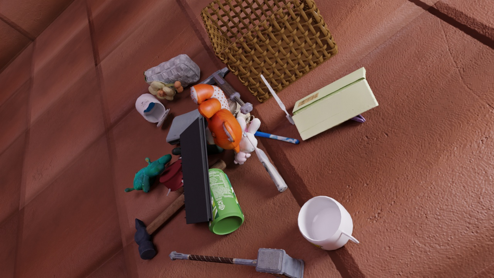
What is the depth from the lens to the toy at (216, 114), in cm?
87.7
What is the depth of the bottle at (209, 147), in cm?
99.9
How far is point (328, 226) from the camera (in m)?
0.645
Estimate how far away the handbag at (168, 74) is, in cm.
117.1
